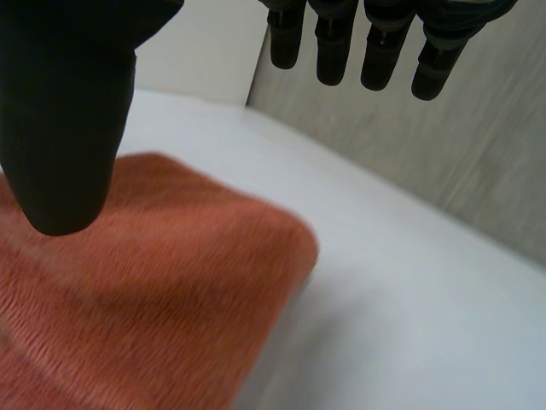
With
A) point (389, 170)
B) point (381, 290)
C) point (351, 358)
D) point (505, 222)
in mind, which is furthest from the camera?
point (389, 170)

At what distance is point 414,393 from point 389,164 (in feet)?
1.679

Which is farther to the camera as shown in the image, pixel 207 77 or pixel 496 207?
pixel 207 77

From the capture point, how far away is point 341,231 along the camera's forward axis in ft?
1.393

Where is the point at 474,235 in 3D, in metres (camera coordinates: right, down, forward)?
(0.357, 0.058, 0.581)

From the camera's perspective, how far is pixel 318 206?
479 millimetres

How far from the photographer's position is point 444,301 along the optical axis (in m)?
0.350

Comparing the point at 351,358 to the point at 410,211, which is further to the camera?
the point at 410,211

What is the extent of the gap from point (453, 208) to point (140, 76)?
67.6 centimetres

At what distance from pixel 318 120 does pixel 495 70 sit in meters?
0.351

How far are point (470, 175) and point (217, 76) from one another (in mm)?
595

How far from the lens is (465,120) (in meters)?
0.575

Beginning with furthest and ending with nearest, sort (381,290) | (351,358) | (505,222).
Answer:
(505,222) → (381,290) → (351,358)

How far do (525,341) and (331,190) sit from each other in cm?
31.5

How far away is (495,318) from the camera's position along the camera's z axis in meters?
0.355

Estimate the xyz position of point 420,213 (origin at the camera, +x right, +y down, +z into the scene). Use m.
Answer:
(0.268, 0.021, 0.598)

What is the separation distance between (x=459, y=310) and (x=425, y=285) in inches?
1.55

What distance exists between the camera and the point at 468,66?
0.564m

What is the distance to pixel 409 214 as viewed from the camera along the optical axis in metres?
0.573

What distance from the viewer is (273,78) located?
2.836ft

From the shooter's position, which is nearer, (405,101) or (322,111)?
(405,101)

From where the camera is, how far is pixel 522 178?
0.528m

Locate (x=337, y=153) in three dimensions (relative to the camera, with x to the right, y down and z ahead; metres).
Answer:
(0.151, -0.110, 0.755)
